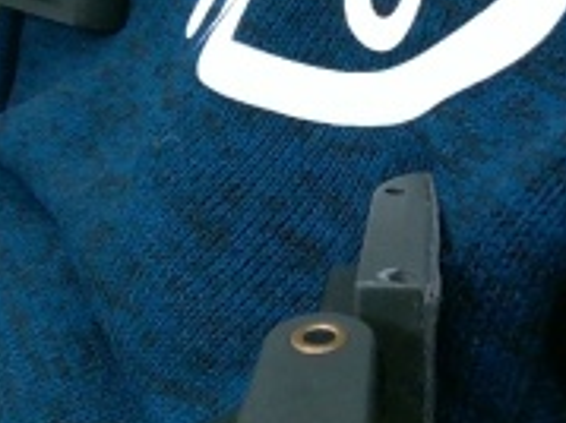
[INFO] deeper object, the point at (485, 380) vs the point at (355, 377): the point at (485, 380)
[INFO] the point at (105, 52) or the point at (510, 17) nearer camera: the point at (510, 17)
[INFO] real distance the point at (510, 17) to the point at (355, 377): 0.05 m
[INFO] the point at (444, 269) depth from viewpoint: 0.08 m
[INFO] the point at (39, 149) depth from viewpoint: 0.19 m
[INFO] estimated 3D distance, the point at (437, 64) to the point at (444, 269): 0.03 m
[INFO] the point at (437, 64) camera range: 0.09 m
